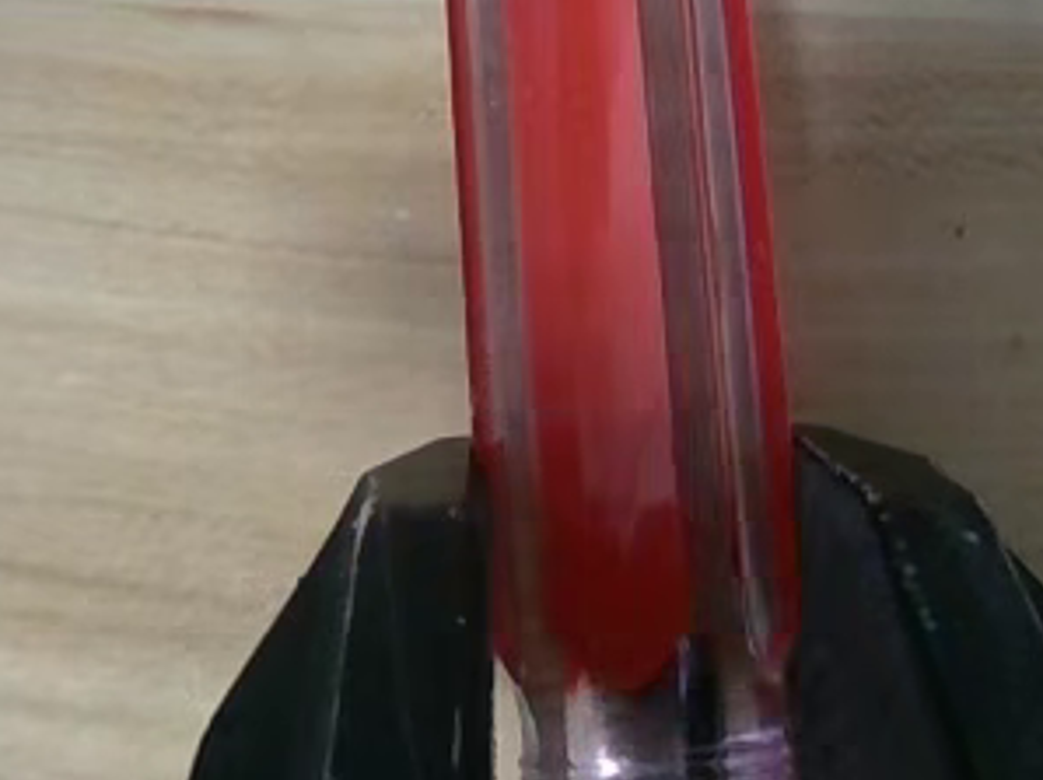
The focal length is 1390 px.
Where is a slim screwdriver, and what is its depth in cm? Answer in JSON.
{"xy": [628, 316], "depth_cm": 9.6}
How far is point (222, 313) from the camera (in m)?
0.133
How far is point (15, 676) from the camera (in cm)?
13.1
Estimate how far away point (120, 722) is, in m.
0.127
